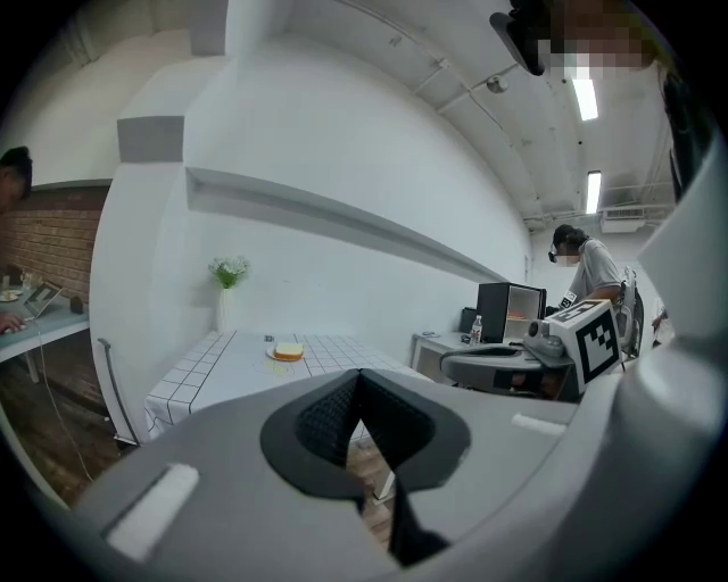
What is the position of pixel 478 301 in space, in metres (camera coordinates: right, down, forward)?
(0.961, 0.105, 1.273)

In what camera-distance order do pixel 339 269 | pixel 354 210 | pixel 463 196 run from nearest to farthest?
pixel 354 210, pixel 339 269, pixel 463 196

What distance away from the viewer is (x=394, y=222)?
0.960 m

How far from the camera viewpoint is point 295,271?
2.791 ft

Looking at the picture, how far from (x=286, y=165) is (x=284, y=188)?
0.110 meters

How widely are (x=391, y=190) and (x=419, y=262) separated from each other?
0.563 meters

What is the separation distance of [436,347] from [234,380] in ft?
3.761

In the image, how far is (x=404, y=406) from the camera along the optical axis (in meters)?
0.064

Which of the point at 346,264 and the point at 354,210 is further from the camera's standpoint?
the point at 346,264

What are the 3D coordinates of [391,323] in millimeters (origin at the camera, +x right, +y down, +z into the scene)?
(201, 238, 1172)

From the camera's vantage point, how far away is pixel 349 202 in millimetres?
813

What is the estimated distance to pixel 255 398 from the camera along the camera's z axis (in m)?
0.062

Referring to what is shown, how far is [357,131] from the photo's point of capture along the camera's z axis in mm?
817

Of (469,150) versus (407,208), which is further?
(469,150)

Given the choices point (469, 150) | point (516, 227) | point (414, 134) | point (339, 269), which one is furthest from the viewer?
point (516, 227)

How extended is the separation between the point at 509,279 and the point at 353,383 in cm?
290.9

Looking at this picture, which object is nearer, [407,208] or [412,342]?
[407,208]

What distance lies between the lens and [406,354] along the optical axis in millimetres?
1266

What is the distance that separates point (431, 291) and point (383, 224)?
0.697 m

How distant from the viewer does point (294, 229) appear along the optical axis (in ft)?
2.720

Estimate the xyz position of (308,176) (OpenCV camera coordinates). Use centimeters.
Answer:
(-25.5, -53.2, 70.5)

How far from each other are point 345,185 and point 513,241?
294.4 cm

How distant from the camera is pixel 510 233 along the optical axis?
2.127m
